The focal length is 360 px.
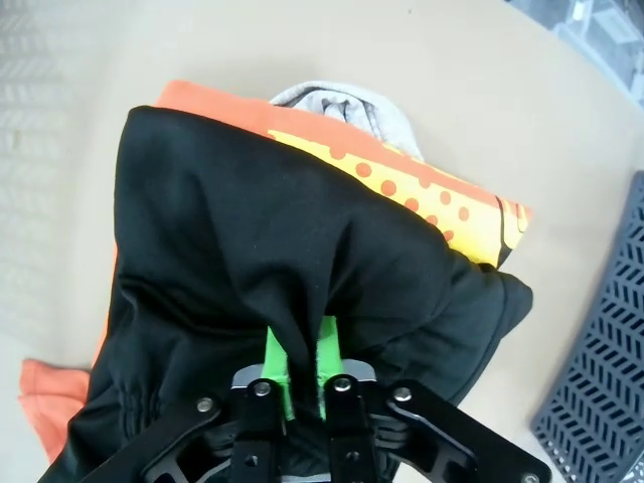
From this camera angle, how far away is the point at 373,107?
153mm

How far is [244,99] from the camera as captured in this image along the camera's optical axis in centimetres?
14.2

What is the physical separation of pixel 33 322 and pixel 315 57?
10.41 inches

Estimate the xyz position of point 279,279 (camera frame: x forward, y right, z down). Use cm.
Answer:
(12.1, -1.4, 0.9)

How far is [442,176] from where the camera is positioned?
0.475 ft

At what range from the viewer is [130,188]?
0.413 ft

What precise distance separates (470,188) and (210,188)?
0.106 meters

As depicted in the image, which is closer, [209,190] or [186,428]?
[186,428]

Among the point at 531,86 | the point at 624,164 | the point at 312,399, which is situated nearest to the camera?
the point at 312,399

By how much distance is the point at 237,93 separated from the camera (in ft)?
0.622

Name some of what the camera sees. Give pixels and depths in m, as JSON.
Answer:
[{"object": "grey shirt", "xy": [337, 106], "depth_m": 0.153}]

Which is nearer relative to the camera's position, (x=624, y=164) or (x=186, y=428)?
(x=186, y=428)

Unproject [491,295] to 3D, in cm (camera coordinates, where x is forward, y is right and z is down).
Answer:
(14.2, 7.1, 1.9)

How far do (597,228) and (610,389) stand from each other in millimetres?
135

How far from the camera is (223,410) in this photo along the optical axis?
93 mm

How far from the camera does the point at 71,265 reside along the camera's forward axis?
0.200 m

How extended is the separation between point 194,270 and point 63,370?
0.181 metres

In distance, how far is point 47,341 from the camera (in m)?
0.211
